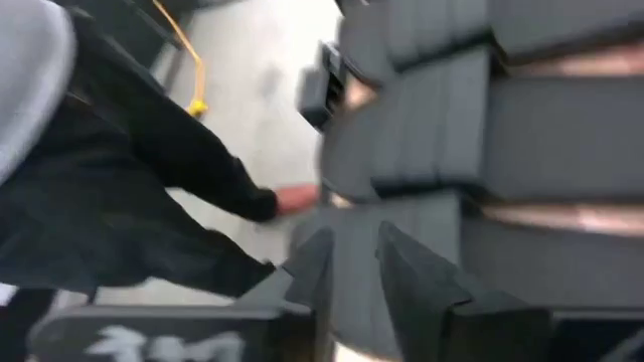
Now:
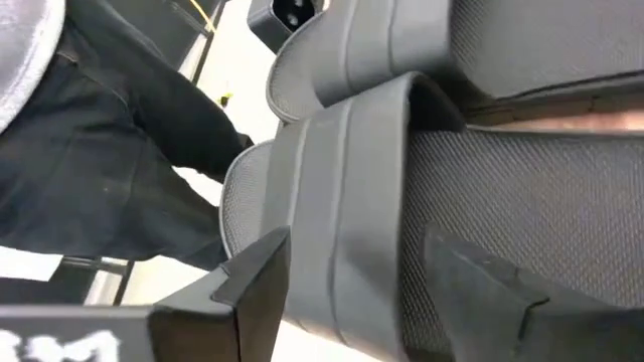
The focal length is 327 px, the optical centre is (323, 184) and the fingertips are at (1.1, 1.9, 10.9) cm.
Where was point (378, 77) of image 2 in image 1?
[426, 184]
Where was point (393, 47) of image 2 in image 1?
[440, 170]
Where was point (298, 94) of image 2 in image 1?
[348, 175]
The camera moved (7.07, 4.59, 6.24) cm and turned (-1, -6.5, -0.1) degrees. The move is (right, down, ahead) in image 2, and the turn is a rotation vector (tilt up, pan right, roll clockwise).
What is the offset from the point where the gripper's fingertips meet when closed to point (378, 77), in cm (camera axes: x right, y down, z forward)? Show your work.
Match in image 1: (426, 184)
Lens distortion: small
Corrected for the turn = (426, 184) rotated by (1, 6.5, 0.1) degrees = (469, 178)
Shift in y = 178 - 77 = 101 px
Pixels from centre = 178 - 184 = -6 px
Depth = (focal length * move down - pixels from centre * move ahead) / shift = (327 * 4.59 - (-6) * 6.24) / 101 = (1500.93 - (-37.44)) / 101 = 1538.37 / 101 = 15.2 cm
Right of the camera = (x - centre x) * depth / focal length = (378 - 323) * 15.2 / 327 = 2.6 cm
Down from the camera = (y - centre y) * depth / focal length = (77 - 184) * 15.2 / 327 = -5.0 cm
From the fingertips = (right, down, depth) - fingertips = (2.6, -5.0, 15.2) - (1.1, 1.9, 10.9) = (1.5, -6.9, 4.3) cm
Between the fingers? no
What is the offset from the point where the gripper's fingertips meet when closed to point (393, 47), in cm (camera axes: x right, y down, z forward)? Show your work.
Match in image 1: (440, 170)
Lens distortion: small
Corrected for the turn = (440, 170) rotated by (1, 6.5, 0.1) degrees = (484, 164)
Shift in y = 164 - 47 = 117 px
Pixels from centre = 164 - 184 = -20 px
Depth = (focal length * move down - pixels from centre * move ahead) / shift = (327 * 4.59 - (-20) * 6.24) / 117 = (1500.93 - (-124.8)) / 117 = 1625.73 / 117 = 13.9 cm
Right of the camera = (x - centre x) * depth / focal length = (393 - 323) * 13.9 / 327 = 3.0 cm
Down from the camera = (y - centre y) * depth / focal length = (47 - 184) * 13.9 / 327 = -5.8 cm
From the fingertips = (right, down, depth) - fingertips = (3.0, -5.8, 13.9) - (1.1, 1.9, 10.9) = (1.9, -7.7, 3.0) cm
Between the fingers? no
